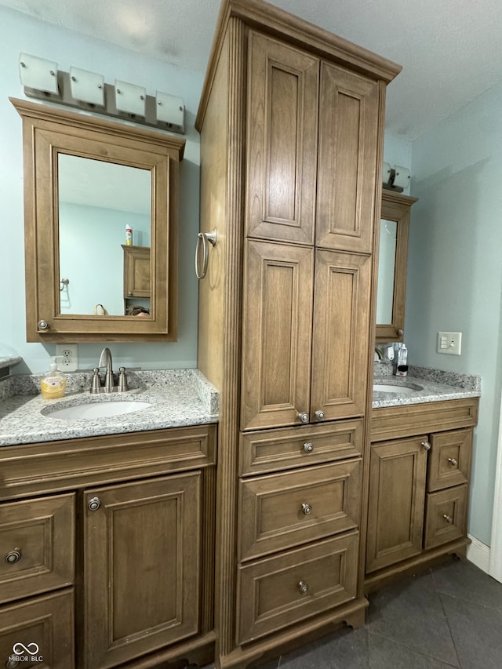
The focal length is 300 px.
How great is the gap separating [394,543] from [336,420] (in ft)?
2.78

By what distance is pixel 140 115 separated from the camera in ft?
4.69

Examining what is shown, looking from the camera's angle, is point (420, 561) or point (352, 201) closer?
point (352, 201)

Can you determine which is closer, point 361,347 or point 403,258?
point 361,347

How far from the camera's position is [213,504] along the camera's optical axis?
1.13m

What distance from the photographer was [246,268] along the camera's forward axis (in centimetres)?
103

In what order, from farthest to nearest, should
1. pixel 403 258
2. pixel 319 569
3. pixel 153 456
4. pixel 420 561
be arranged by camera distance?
pixel 403 258
pixel 420 561
pixel 319 569
pixel 153 456

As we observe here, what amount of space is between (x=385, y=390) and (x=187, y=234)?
155 centimetres

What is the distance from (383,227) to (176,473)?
1.91 metres

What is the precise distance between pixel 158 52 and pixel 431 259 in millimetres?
1966

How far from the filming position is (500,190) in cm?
163

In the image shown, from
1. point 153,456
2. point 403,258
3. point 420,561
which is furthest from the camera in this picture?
point 403,258

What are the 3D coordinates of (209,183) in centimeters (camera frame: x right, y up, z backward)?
(-19, 69, -136)

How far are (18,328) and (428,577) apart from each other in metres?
2.44

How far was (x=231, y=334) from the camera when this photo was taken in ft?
3.42

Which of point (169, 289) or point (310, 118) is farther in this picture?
point (169, 289)

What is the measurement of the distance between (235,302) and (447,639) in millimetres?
1699

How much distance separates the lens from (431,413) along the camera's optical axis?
1.54 meters

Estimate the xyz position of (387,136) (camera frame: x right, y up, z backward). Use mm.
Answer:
(970, 1401, -2098)

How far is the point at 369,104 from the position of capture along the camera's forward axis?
3.94 feet

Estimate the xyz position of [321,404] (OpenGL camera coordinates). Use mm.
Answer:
(282, -277, -1175)

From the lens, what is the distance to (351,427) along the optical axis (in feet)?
4.11

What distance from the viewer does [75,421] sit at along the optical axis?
1001 mm
